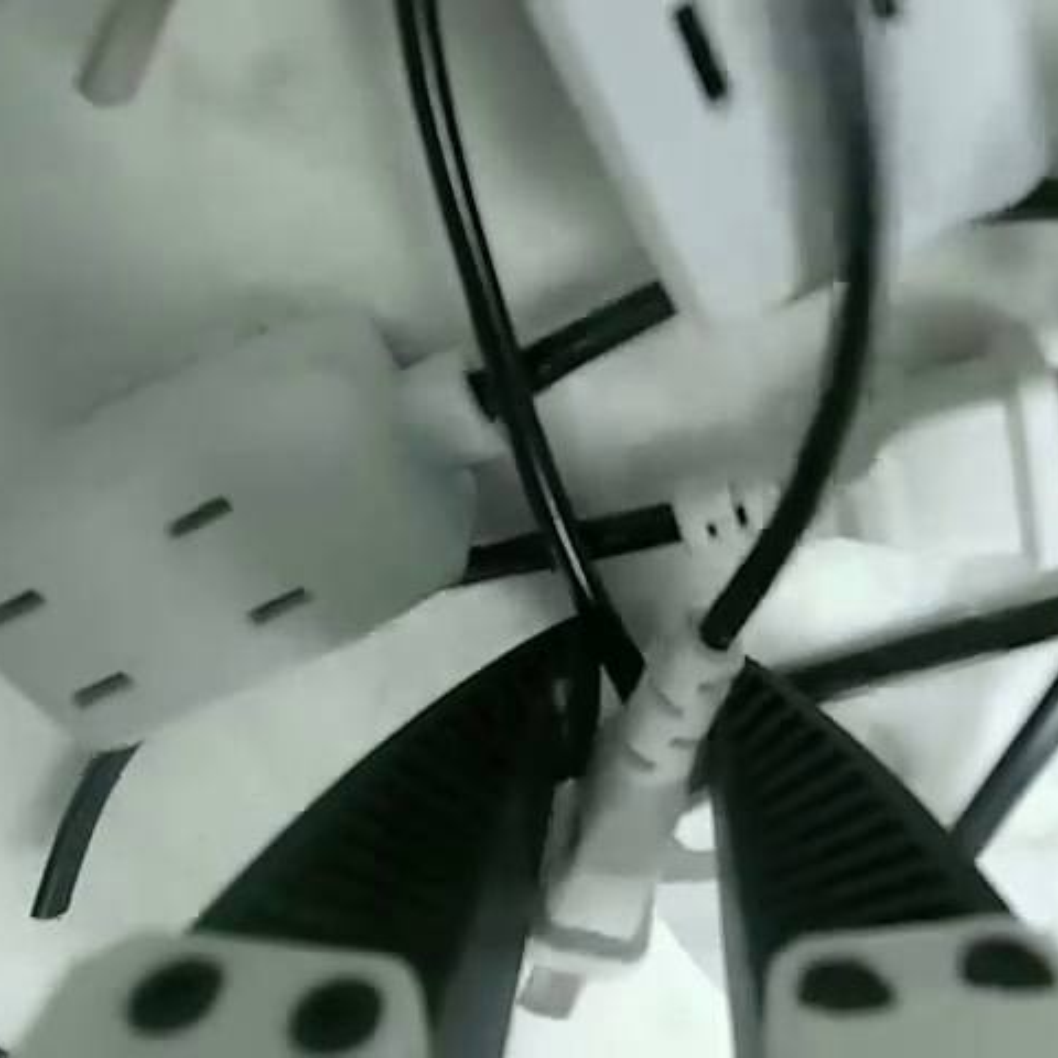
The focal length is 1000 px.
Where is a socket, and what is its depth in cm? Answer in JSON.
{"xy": [195, 552], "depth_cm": 10.0}
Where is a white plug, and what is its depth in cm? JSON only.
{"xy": [616, 851], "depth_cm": 11.3}
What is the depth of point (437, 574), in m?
0.107
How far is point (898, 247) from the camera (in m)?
0.078
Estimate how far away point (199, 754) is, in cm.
14.8
